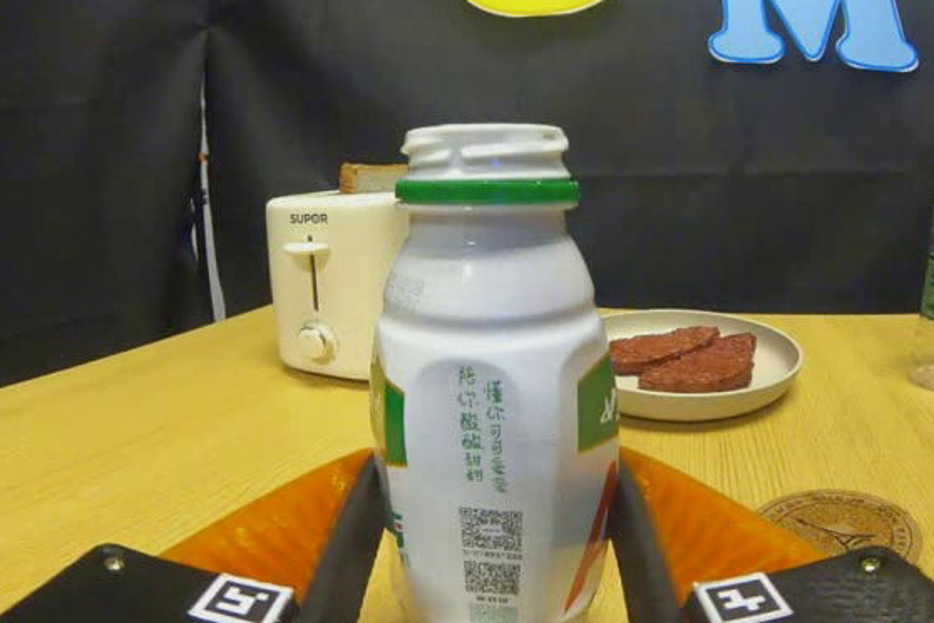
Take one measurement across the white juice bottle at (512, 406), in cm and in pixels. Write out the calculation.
Physical span ≈ 4.8 cm
Endpoints: (374, 417), (615, 398)
Apparent span = √((615 - 374)² + (417 - 398)²) = 242 px
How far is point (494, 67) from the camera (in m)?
0.726
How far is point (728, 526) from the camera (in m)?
0.090
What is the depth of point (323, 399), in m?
0.359
